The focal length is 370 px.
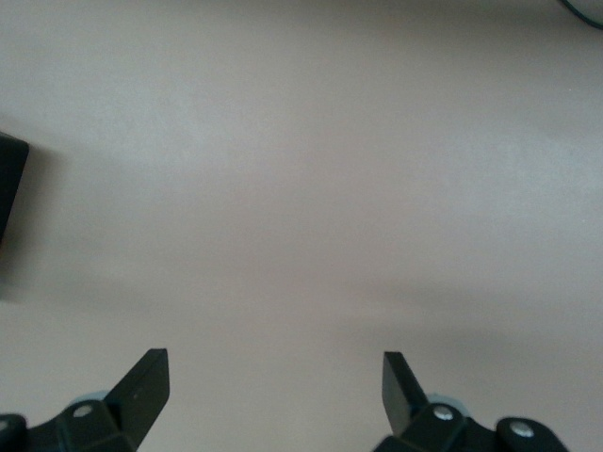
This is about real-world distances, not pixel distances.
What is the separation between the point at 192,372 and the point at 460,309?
42.7 cm

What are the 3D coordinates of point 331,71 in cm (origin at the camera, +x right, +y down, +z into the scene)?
(4.0, -22.9, 53.2)

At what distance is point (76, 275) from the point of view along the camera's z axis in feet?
1.842

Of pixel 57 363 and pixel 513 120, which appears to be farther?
pixel 57 363

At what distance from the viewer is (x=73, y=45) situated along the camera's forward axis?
0.535m

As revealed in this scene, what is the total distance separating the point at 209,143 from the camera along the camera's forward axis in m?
0.543

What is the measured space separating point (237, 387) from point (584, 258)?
0.568 metres

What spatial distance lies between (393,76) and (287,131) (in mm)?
174

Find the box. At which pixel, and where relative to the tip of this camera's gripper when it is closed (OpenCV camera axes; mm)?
(9,183), offset (-417, -124, 362)

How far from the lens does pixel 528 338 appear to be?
0.558 metres

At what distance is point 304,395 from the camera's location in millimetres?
569

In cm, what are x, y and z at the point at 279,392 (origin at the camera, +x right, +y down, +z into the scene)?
(-3.8, 25.8, 56.9)

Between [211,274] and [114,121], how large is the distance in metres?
0.273

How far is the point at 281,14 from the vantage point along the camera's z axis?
527 millimetres

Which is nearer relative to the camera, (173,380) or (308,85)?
(308,85)

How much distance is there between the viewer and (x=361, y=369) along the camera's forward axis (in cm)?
56.4

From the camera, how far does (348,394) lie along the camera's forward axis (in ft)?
1.862
